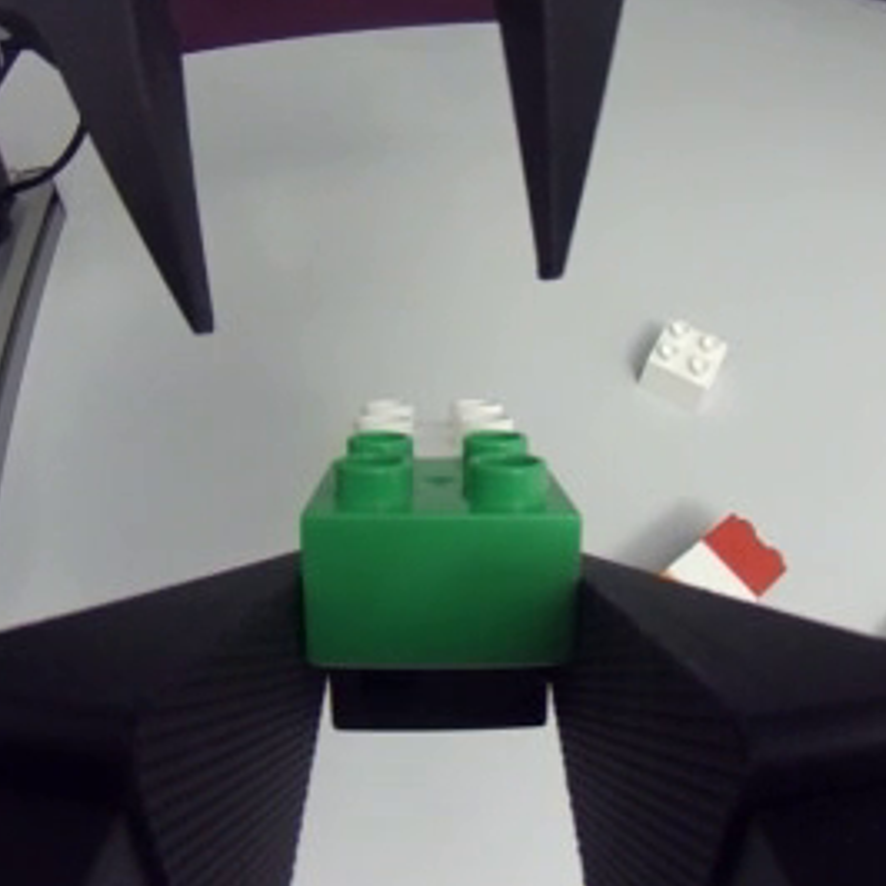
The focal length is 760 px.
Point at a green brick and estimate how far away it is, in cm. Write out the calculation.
Location: (438, 537)
Edges: (301, 551), (577, 551)
Size in pixels = 577 − 301 = 276 px
Actual size ≈ 3.1 cm
Distance = focal length × actual size / size in pixels = 760 × 3.1 / 276 = 8.5 cm
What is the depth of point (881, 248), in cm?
42.7
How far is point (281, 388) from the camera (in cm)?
34.2
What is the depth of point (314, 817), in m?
0.224
